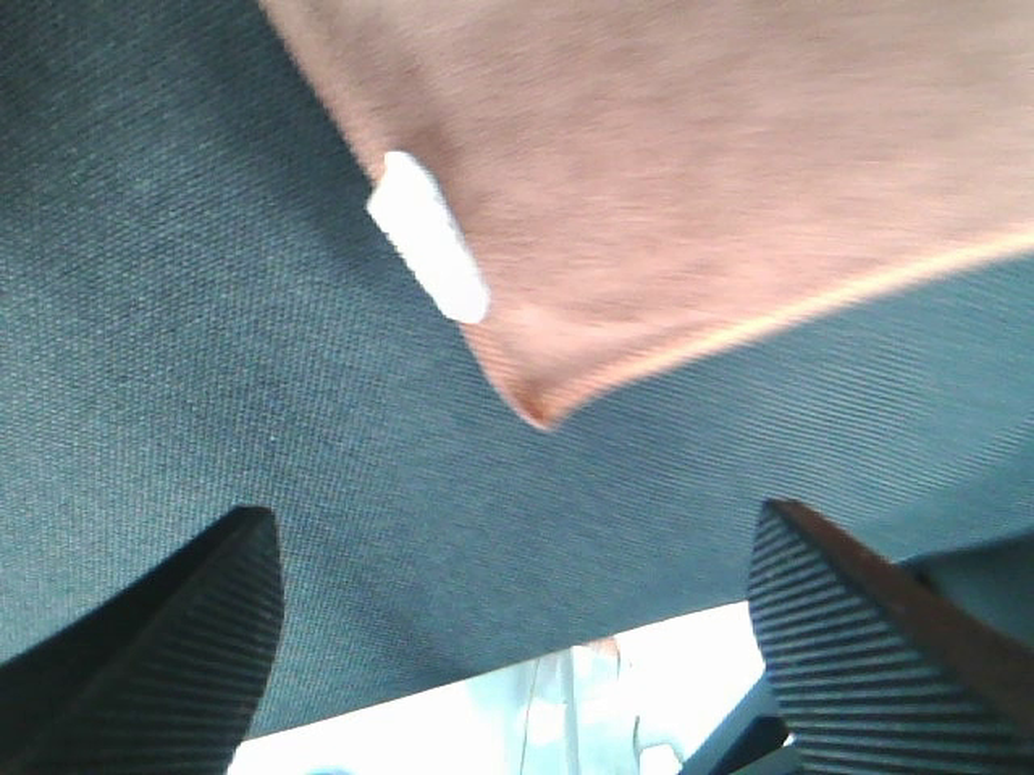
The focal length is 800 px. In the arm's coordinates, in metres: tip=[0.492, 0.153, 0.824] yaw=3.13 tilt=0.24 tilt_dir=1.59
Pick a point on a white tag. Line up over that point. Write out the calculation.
White tag: pixel (407, 205)
Where the gripper would land: (507, 276)
Gap right in the picture ≈ -0.023 m
Gap up in the picture ≈ 0.019 m
Picture right, in the arm's axes = (cos(yaw), sin(yaw)) = (cos(3.13), sin(3.13)) = (-1.000, 0.012)
Picture up, in the arm's axes = (-sin(yaw), cos(yaw)) = (-0.012, -1.000)
Move = gap right × picture right + gap up × picture up = -0.023 × (-1.000, 0.012) + 0.019 × (-0.012, -1.000) = (0.023, -0.019) m
New position = tip + move = (0.492, 0.153) + (0.023, -0.019) = (0.515, 0.134) m
Distance to move = √(0.023² + (-0.019)²) = 0.030 m
Lined up to begin with (within 0.02 m)? 0.030 ≥ 0.02, so no
